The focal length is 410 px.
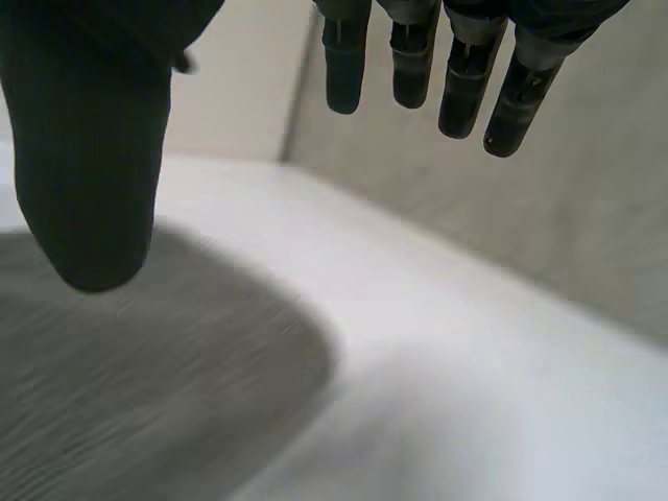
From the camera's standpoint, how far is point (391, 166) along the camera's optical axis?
0.759 metres

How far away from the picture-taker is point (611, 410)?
13.22 inches

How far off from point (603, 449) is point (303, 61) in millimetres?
832

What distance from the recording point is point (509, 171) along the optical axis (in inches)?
24.17

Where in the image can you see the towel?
(137,386)

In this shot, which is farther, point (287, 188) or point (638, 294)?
point (287, 188)

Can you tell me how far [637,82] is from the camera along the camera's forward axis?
19.71 inches

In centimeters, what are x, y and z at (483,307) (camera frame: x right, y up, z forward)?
(17.5, -6.9, 46.9)

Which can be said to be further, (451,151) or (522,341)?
(451,151)

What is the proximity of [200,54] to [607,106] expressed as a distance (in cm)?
63.4

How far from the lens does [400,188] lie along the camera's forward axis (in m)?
0.751

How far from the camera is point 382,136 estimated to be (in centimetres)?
76.8

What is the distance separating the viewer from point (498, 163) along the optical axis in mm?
624

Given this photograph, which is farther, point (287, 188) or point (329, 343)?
point (287, 188)

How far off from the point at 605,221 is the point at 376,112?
425 millimetres

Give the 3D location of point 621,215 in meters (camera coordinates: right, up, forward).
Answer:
(0.374, 0.041, 0.523)

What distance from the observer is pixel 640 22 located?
49.4 cm

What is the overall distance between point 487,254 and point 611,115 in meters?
0.246
